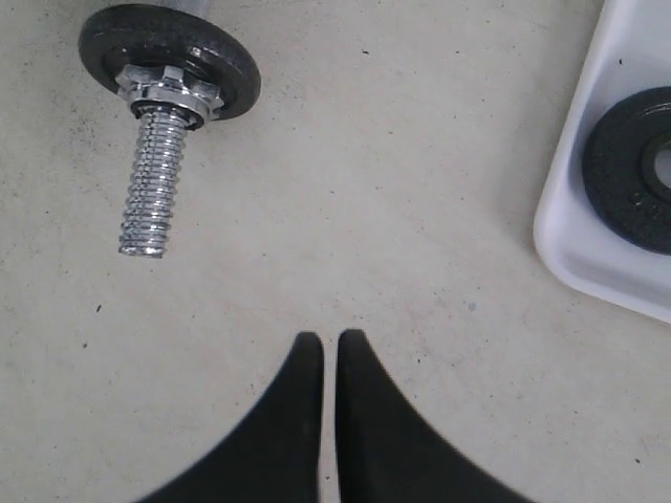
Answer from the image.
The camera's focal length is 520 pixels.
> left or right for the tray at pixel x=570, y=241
To reach the tray at pixel x=570, y=241, the hand has to go right.
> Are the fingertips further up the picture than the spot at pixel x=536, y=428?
Yes.
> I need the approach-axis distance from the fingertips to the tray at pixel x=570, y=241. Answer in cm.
Depth-wise, along the approach, the tray at pixel x=570, y=241 lies in front of the fingers by 16.5 cm.
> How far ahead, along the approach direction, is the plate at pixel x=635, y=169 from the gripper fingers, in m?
Along the gripper's pointing direction, the plate at pixel x=635, y=169 lies ahead of the fingertips by 0.170 m.
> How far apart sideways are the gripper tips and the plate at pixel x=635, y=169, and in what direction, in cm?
The left/right gap between the gripper fingers and the plate at pixel x=635, y=169 measures 16.5 cm to the right.
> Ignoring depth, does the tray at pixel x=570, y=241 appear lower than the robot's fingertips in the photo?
No.
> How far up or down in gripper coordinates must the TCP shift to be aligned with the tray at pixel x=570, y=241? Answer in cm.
The gripper's vertical error to the tray at pixel x=570, y=241, expressed in its own frame, is 3.5 cm down.
